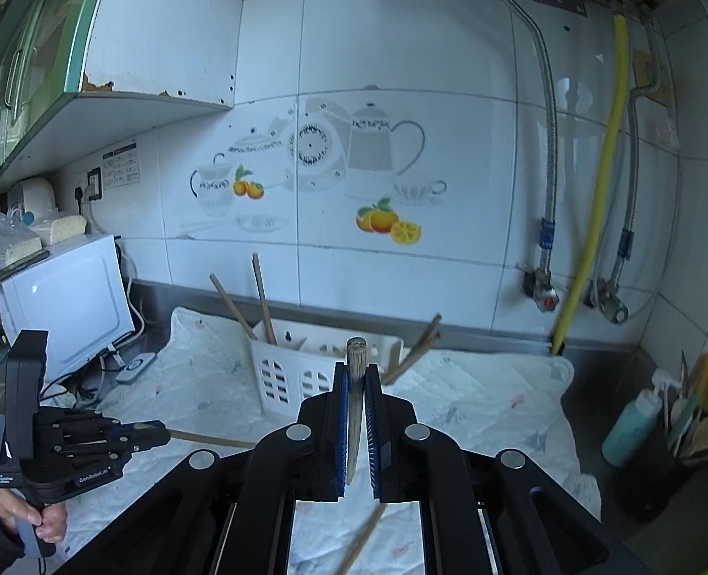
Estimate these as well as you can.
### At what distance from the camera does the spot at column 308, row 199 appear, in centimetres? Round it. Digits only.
48

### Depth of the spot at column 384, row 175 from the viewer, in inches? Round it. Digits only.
17

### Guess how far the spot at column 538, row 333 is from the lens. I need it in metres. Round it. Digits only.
0.46

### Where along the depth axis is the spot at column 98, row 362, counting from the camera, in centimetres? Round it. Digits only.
50

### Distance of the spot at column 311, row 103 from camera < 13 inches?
no

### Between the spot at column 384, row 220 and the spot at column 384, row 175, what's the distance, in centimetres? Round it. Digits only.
7

